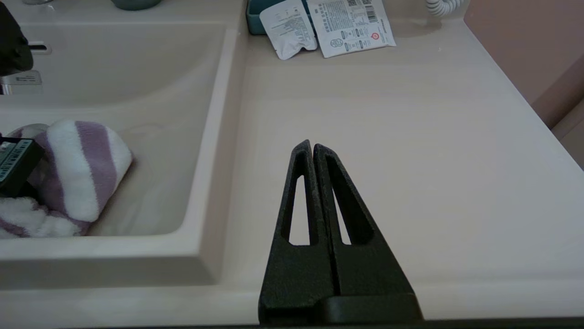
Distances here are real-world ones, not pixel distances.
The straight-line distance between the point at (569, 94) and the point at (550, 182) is 61.7 cm.
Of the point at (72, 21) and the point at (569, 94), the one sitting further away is the point at (569, 94).
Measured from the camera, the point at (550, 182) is 30.5 cm away.
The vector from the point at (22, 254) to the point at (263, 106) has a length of 27.0 cm.
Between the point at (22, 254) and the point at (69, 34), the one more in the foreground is the point at (22, 254).
